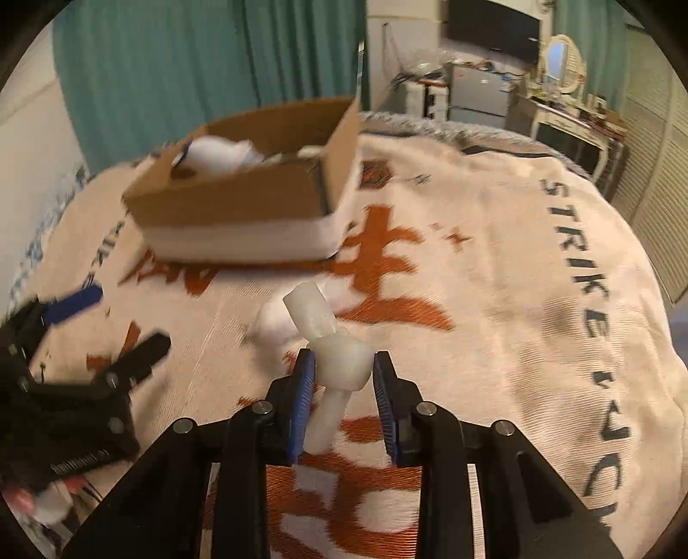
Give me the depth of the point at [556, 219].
22.8 cm

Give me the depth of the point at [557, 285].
19.1 cm

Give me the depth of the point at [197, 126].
113.3 cm

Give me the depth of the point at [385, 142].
37.7 cm

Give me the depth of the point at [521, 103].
119.5 cm

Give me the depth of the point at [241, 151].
26.2 cm

